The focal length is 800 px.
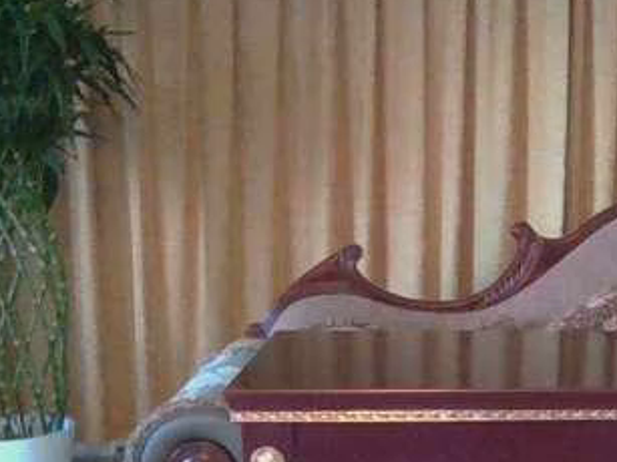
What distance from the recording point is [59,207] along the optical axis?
10.520 ft

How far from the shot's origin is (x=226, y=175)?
317.2cm

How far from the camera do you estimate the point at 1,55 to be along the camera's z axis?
95.65 inches

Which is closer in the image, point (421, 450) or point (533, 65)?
point (421, 450)

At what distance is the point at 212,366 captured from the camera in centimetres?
220.0

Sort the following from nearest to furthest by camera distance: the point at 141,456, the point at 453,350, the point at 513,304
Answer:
1. the point at 453,350
2. the point at 141,456
3. the point at 513,304

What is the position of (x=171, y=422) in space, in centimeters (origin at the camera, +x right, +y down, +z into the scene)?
(-29.0, 41.4, 173.2)

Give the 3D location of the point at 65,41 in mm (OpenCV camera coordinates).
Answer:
(-643, -505, 2336)

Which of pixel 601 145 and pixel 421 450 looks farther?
pixel 601 145

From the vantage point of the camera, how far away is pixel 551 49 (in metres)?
3.011

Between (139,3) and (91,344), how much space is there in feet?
4.279

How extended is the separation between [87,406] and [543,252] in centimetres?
188.7

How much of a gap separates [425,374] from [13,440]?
5.736 ft

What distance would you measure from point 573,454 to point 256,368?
18.19 inches

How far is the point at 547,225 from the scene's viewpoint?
3014mm

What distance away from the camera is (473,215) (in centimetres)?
309.1

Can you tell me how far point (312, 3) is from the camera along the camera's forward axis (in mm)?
3118

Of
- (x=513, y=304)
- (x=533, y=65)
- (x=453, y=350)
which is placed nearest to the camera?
(x=453, y=350)

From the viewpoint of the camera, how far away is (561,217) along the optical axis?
299.5 centimetres

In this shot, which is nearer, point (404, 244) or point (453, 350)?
point (453, 350)

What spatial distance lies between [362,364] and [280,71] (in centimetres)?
213.7

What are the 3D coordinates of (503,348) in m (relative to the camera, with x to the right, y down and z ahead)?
(0.310, 0.186, 1.224)

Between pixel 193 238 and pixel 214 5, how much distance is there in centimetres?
87.5
